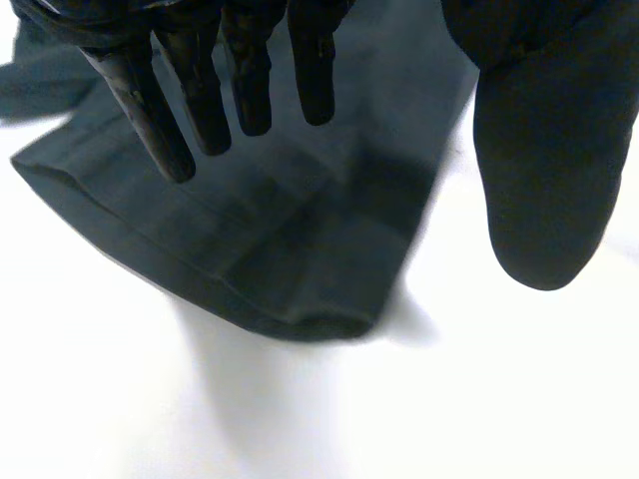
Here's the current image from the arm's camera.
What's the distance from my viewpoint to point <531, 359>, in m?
I'd estimate 0.245 m.

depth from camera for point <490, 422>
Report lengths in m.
Estimated at 0.228 m.

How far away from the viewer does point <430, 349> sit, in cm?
It's roughly 24.8 cm from the lens.

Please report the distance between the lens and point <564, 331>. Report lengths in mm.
Roughly 253 mm from the viewpoint.

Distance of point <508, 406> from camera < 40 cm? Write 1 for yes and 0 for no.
1

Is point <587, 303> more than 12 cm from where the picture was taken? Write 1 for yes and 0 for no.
1

